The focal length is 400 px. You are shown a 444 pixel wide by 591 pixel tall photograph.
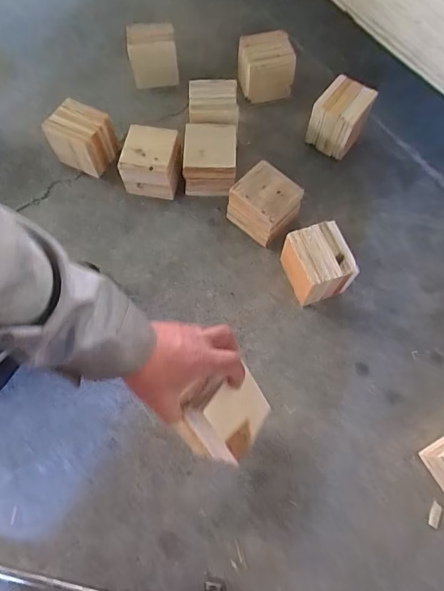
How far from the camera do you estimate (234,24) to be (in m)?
1.169

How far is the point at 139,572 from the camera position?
531 mm

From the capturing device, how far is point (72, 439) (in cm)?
59.5

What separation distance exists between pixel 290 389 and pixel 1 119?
0.814m

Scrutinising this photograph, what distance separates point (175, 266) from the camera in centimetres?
70.6

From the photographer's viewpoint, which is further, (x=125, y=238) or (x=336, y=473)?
(x=125, y=238)

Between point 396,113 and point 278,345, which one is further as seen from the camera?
point 396,113

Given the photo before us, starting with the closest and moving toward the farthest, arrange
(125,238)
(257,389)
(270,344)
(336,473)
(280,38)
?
(257,389), (336,473), (270,344), (125,238), (280,38)

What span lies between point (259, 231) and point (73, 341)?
1.373ft

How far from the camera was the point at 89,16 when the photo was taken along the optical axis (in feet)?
3.463

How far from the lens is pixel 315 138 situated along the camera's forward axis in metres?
0.818

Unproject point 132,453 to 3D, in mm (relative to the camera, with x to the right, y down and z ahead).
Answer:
(-130, 230, 586)

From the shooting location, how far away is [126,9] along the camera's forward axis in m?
1.030

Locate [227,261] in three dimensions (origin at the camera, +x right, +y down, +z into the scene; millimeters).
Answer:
(9, -61, 705)

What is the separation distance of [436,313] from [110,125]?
0.677m

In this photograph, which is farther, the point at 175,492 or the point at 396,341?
the point at 396,341

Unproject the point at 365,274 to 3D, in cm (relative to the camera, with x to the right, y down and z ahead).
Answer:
(25.0, -3.8, 69.9)

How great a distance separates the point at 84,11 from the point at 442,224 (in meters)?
1.060

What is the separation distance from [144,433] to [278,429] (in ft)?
0.650

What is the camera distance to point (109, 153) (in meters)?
0.765

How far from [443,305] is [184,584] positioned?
0.577m

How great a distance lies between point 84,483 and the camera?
574 millimetres

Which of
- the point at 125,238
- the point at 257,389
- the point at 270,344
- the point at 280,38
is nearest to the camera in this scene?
the point at 257,389
